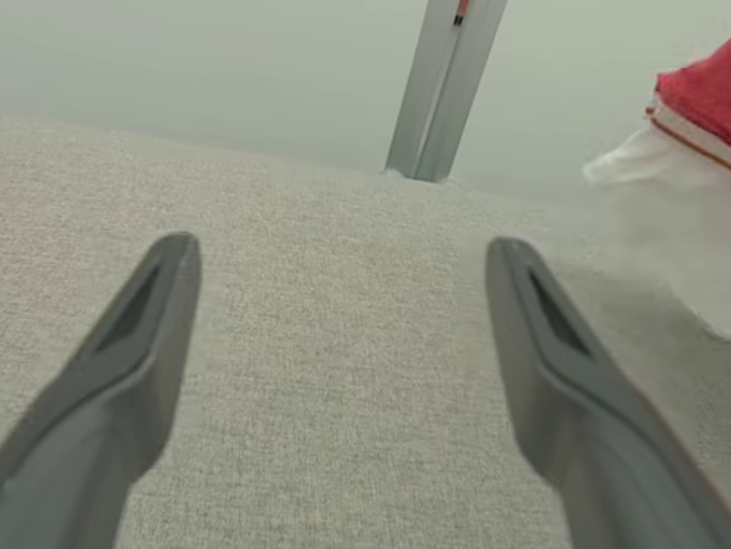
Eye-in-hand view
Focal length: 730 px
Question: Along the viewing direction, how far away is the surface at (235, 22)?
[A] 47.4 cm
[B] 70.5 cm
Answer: B

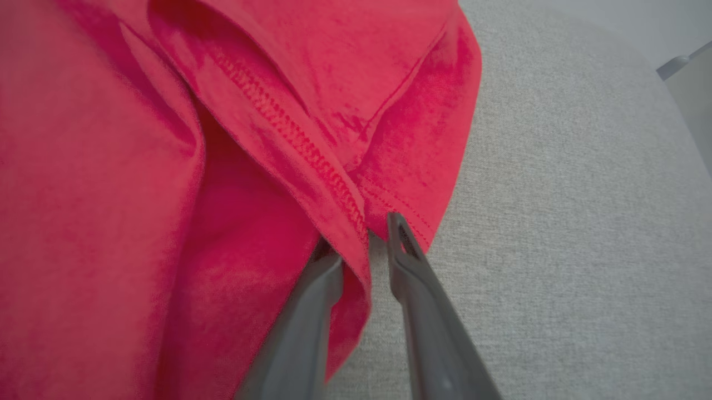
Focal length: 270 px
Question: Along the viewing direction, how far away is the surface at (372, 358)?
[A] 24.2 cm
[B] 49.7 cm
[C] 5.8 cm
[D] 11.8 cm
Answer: D

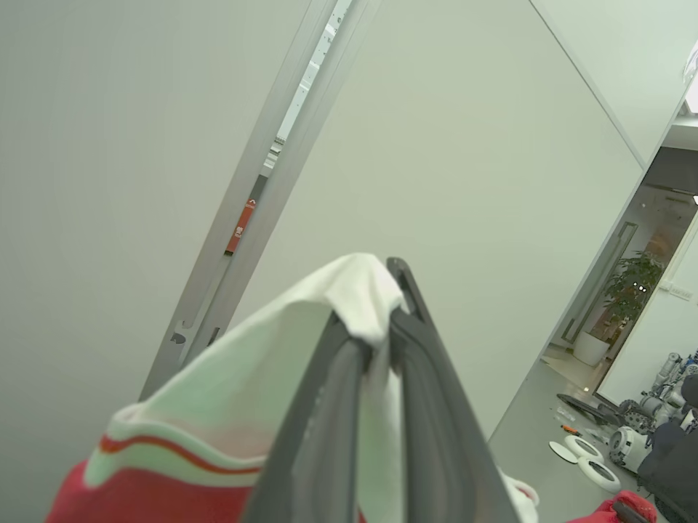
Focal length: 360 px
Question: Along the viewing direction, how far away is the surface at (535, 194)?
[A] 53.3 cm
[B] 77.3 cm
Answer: B

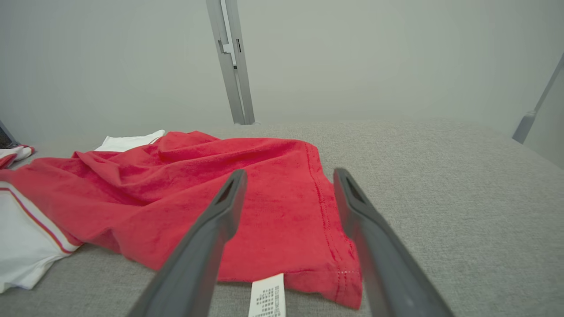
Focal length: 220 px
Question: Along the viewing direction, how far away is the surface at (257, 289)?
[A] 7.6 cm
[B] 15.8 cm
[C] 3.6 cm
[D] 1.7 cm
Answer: B

